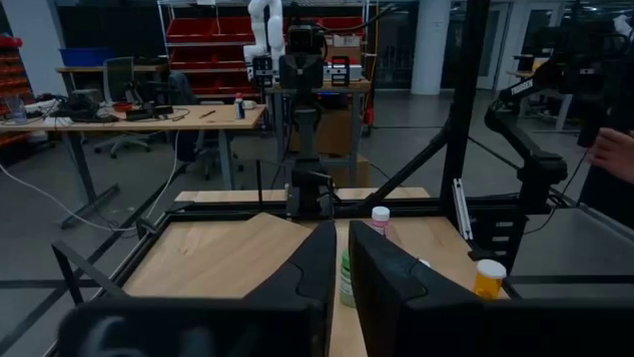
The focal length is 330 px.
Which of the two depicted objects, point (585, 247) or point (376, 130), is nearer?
point (585, 247)

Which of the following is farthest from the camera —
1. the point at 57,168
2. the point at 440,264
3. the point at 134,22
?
the point at 134,22

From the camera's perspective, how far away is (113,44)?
11.365 ft

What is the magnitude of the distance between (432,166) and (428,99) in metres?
2.655

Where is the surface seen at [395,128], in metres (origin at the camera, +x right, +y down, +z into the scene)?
(1.078, -0.683, 4.477)

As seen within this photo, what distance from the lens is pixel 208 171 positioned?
309.5 cm

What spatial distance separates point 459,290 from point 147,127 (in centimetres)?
218.7

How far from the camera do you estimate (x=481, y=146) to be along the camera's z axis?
145.53 inches

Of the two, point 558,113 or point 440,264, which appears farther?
point 558,113

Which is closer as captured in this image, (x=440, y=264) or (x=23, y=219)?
(x=440, y=264)

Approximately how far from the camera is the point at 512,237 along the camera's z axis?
0.867 metres

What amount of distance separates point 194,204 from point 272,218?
0.881ft

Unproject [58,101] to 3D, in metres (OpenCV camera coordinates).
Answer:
(-1.792, -0.531, 2.233)

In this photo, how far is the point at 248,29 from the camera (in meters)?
3.519

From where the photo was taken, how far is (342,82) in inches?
89.82

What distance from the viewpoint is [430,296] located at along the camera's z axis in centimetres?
6.0

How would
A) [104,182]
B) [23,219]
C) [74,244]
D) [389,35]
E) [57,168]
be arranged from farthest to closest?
[389,35]
[57,168]
[104,182]
[23,219]
[74,244]

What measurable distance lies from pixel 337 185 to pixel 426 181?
93.1 centimetres

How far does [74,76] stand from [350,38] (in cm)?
295.4

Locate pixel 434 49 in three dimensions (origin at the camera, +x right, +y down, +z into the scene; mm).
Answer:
(1893, -2078, 5222)

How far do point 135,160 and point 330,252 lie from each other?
3827 mm

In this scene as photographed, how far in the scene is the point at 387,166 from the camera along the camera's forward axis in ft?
10.592

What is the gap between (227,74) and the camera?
358.7cm
